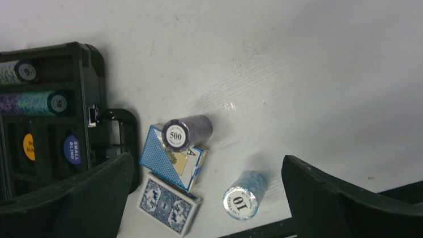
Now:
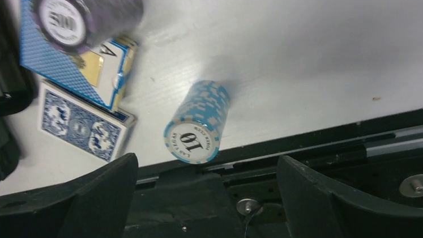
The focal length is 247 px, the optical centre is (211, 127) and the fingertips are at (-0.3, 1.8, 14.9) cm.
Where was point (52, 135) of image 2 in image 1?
[145, 211]
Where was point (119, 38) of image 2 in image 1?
[197, 145]
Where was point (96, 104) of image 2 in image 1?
[179, 187]
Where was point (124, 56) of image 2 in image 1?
[200, 156]
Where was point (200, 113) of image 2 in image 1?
[245, 184]
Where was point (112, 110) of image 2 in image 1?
[189, 191]
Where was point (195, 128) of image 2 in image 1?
[242, 193]
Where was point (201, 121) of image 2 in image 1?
[246, 188]
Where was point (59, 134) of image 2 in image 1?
[150, 210]
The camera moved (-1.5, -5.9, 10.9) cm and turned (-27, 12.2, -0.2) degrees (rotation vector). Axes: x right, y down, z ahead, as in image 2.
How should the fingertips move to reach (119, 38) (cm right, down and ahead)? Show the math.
In image 1: (197, 145)
Lens distortion: small, but the shift is too small to rely on once the turn is undone
Estimated depth ≈ 19.9 cm
Right of the camera = (x − centre x) × depth ÷ focal length = (119 − 211) × 19.9 ÷ 247 = -7.4 cm
Down from the camera = (y − centre y) × depth ÷ focal length = (38 − 127) × 19.9 ÷ 247 = -7.2 cm
From the fingertips = (right, down, depth) − fingertips = (-7.4, -7.2, 19.9) − (-0.3, 1.8, 14.9) = (-7.1, -9.0, 5.0) cm
Is that point where the fingertips would close? no
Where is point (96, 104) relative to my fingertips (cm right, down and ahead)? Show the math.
In image 1: (179, 187)
Lens distortion: small
Without the rotation = (179, 187) rotated by (27, -12.2, 0.2) degrees = (122, 68)
Parallax in y = 68 − 104 = -36 px
Pixels from centre = 68 − 127 = -59 px
Depth = (focal length × move down − pixels from centre × move ahead) ÷ parallax = (247 × (-5.9) − (-59) × 10.9) ÷ (-36) = (-1457.3 − (-643.1)) ÷ (-36) = -814.2 ÷ (-36) = 22.6 cm
Right of the camera = (x − centre x) × depth ÷ focal length = (96 − 211) × 22.6 ÷ 247 = -10.5 cm
Down from the camera = (y − centre y) × depth ÷ focal length = (104 − 127) × 22.6 ÷ 247 = -2.1 cm
From the fingertips = (right, down, depth) − fingertips = (-10.5, -2.1, 22.6) − (-0.3, 1.8, 14.9) = (-10.2, -3.9, 7.7) cm
Is that point where the fingertips would close? no
